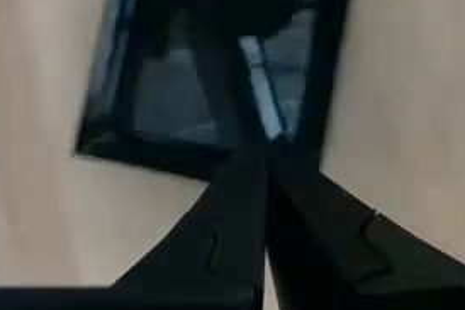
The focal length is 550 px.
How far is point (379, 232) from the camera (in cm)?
7.1
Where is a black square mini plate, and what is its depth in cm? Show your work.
Position in the image: (221, 31)
Opposite edges: (101, 32), (333, 73)
Size in pixels = √((333 - 101)² + (73 - 32)²) = 236 px
Actual size ≈ 6.8 cm
Depth = focal length × actual size / size in pixels = 550 × 6.8 / 236 = 15.8 cm
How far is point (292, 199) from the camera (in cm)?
8.2
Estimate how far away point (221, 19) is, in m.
0.154
